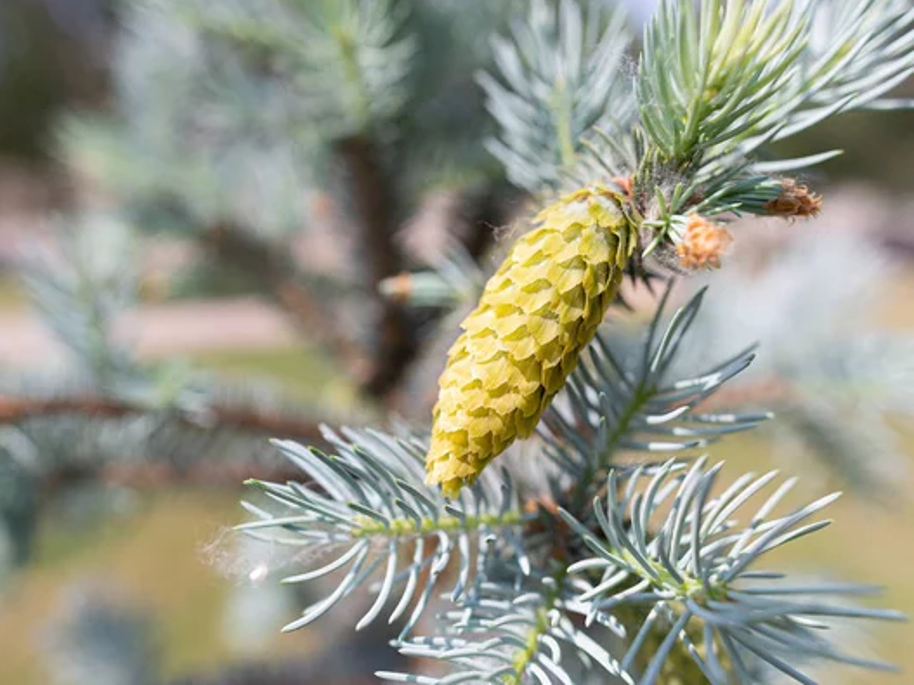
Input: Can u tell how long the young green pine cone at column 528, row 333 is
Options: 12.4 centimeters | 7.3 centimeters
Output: 7.3 centimeters
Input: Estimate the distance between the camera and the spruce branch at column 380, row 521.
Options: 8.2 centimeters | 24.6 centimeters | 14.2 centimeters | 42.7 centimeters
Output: 24.6 centimeters
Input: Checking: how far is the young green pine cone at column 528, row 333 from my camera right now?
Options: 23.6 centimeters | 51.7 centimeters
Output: 23.6 centimeters
